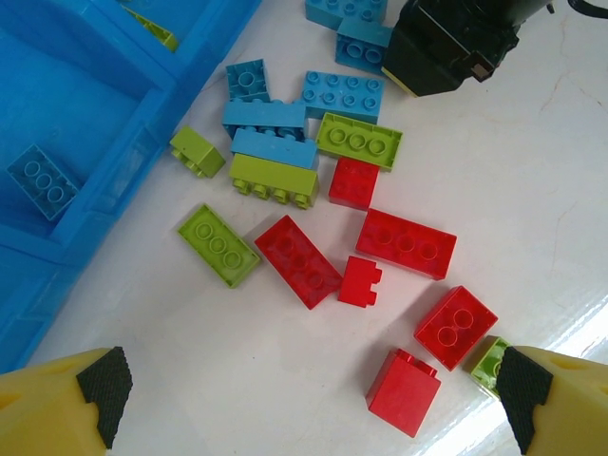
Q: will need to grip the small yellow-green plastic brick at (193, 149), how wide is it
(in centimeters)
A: 2.5
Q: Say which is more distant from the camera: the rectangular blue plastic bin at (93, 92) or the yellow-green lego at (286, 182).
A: rectangular blue plastic bin
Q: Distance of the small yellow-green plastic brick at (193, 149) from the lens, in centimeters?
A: 28.2
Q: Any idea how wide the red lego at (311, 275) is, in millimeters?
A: 30
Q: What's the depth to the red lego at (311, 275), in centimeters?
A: 26.2
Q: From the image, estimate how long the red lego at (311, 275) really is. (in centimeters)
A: 6.2
